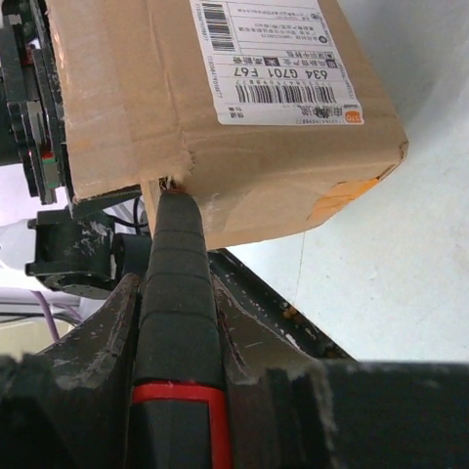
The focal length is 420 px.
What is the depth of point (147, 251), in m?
0.449
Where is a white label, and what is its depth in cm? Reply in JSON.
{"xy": [278, 78], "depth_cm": 19.6}
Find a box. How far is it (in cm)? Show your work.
Location: (227, 100)
Opposite edges: (65, 124), (399, 124)
Apparent size = 399 - 65 = 334 px
Actual size ≈ 15.5 cm
Depth = focal length * actual size / apparent size = 420 * 15.5 / 334 = 19.5 cm
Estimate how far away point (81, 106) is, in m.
0.180
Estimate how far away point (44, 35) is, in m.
0.220
